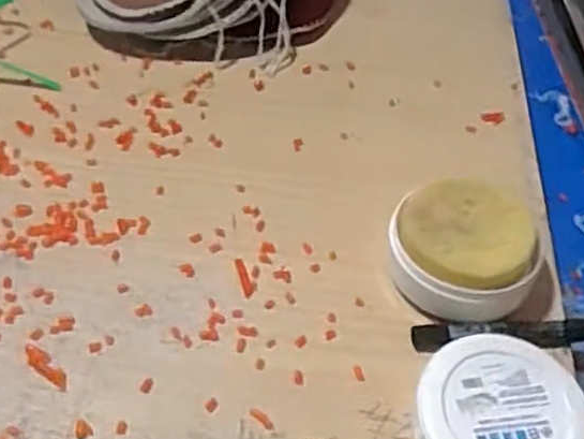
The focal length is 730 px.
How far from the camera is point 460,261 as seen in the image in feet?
1.582

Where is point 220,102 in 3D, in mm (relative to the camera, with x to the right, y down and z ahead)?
(-62, -101, 631)

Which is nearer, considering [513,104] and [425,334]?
[425,334]

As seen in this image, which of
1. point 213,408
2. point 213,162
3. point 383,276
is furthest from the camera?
point 213,162

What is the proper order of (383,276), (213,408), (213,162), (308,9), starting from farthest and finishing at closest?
(308,9) → (213,162) → (383,276) → (213,408)

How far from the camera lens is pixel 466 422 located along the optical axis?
0.434 metres

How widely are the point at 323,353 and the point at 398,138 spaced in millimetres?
216

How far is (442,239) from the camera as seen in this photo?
49.1cm

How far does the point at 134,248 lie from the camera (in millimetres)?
534

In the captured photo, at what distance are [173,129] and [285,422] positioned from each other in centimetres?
26.7

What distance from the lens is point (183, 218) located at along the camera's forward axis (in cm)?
54.7

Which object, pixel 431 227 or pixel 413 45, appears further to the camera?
pixel 413 45

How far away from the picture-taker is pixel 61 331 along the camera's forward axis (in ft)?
1.600

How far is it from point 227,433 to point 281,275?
11.7cm

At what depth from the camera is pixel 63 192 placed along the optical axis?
0.559 metres

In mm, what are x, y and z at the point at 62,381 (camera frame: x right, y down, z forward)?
(-143, 101, 463)

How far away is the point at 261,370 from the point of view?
1.556 ft

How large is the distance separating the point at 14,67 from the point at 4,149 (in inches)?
4.10

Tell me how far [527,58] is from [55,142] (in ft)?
1.547

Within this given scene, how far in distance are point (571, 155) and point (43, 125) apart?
45.6cm

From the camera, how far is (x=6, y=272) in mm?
514

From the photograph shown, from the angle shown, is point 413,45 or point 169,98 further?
point 413,45

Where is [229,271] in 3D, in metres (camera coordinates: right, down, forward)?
(-0.044, 0.036, 0.519)
